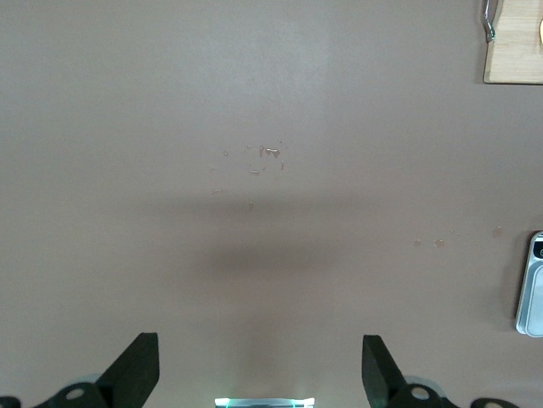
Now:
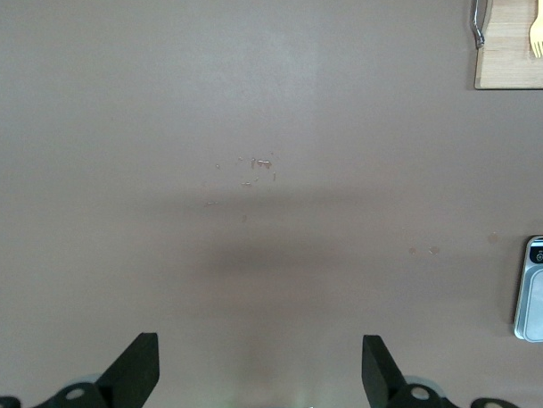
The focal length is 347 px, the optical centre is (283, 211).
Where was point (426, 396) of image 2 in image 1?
on the gripper
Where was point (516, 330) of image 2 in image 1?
[518, 325]
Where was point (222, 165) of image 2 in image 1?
[230, 153]
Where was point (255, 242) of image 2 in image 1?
[261, 231]
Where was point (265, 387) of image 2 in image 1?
[266, 378]
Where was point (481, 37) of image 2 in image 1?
[491, 30]
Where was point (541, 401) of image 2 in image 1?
[541, 397]
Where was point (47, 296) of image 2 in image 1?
[50, 282]
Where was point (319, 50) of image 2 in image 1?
[330, 39]
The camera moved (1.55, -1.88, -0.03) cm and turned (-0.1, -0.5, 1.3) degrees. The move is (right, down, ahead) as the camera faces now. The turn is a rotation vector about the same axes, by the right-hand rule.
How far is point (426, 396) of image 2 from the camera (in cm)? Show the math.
Match in image 1: it moves with the camera, so can't triangulate
Estimated depth: about 10.1 cm
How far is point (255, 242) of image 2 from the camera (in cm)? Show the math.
Match in image 1: (261, 231)
Lens distortion: small
With the camera's turn undone = (261, 231) rotated by (0.1, 0.5, -1.3) degrees = (264, 231)
Disparity in y = 231 - 242 = -11 px
Pixels from centre = 231 - 211 = 20 px
Depth = (focal length * move down - pixels from centre * move ahead) / disparity = (347 * (-1.88) - 20 * (-0.03)) / (-11) = (-652.36 - (-0.6)) / (-11) = -651.76 / (-11) = 59.3 cm
